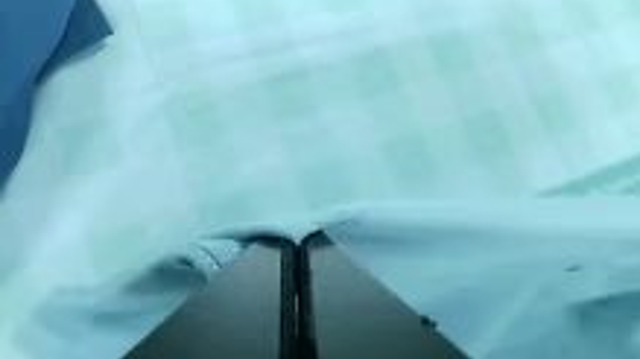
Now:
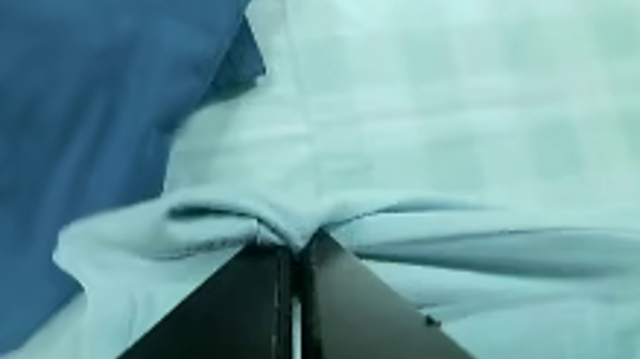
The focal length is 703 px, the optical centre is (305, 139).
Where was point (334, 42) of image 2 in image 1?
[172, 2]
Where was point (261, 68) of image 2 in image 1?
[108, 30]
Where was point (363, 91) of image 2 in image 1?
[203, 42]
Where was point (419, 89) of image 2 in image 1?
[253, 35]
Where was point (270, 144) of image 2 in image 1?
[123, 96]
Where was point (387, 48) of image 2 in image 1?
[220, 3]
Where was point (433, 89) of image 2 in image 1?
[265, 34]
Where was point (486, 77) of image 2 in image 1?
[311, 20]
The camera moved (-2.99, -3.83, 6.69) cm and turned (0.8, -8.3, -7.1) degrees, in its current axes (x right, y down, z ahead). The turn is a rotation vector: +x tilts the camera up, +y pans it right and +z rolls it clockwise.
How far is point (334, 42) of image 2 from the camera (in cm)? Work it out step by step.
In image 1: (172, 2)
Lens distortion: small
With the camera's turn undone = (172, 2) rotated by (-0.8, 8.3, 7.1) degrees = (292, 5)
Disparity in x = 292 - 334 = -42 px
Pixels from centre = 292 - 305 = -13 px
Depth = (focal length × move right - pixels from centre × move ahead) / disparity = (703 × (-2.99) - (-13) × 6.69) / (-42) = (-2101.97 - (-86.97)) / (-42) = -2015 / (-42) = 48.0 cm
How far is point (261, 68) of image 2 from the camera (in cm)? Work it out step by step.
In image 1: (108, 30)
Lens distortion: small
With the camera's turn undone = (108, 30) rotated by (-0.8, 8.3, 7.1) degrees = (228, 26)
Disparity in y = 26 - 68 = -42 px
Pixels from centre = 26 - 139 = -113 px
Depth = (focal length × move down - pixels from centre × move ahead) / disparity = (703 × (-3.83) - (-113) × 6.69) / (-42) = (-2692.49 - (-755.97)) / (-42) = -1936.52 / (-42) = 46.1 cm
